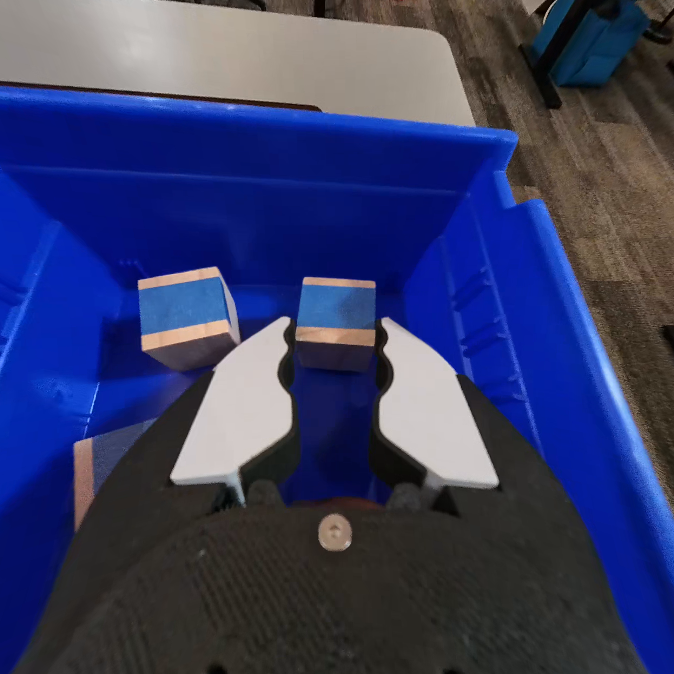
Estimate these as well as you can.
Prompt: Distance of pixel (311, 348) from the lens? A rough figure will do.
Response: 14 centimeters.

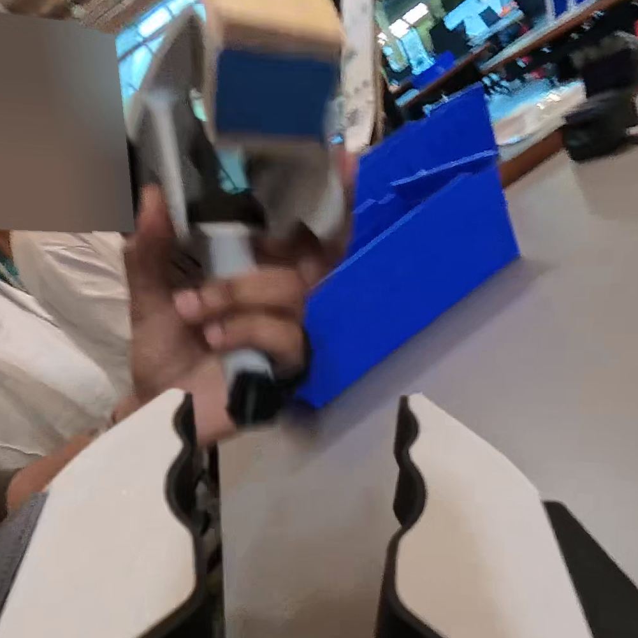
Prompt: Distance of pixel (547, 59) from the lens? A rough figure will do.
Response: 275 centimeters.

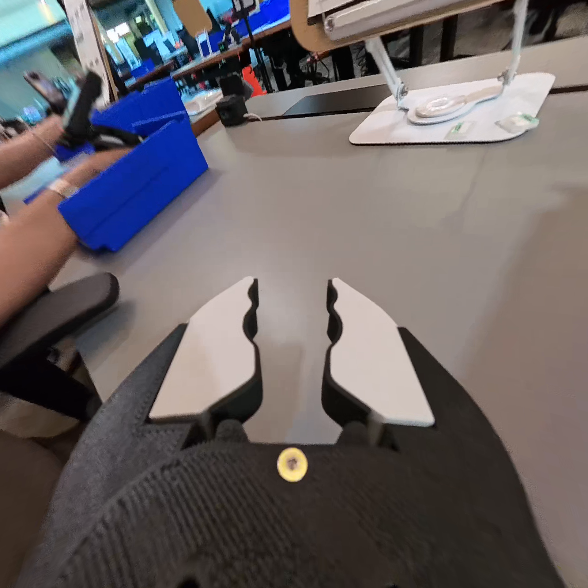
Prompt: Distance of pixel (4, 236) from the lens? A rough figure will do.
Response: 32 centimeters.

